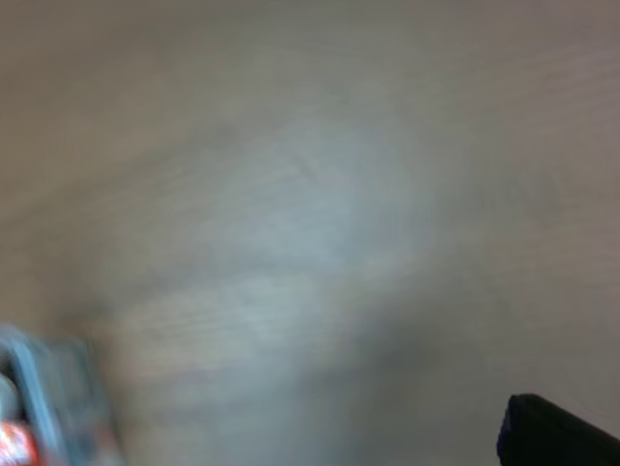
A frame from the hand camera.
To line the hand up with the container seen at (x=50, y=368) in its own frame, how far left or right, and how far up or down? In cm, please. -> 11.9 left and 14.4 down
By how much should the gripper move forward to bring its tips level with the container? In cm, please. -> 19.1
